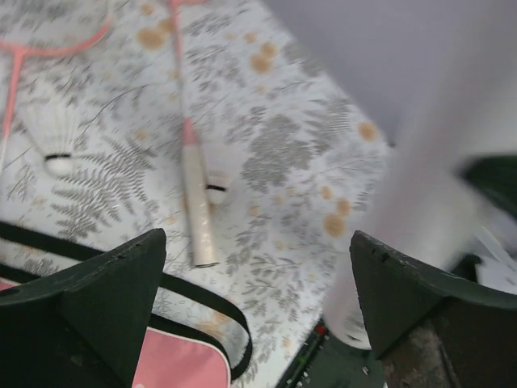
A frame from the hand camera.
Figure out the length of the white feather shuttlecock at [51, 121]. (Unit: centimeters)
9.2 cm.
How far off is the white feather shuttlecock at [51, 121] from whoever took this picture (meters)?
0.381 m.
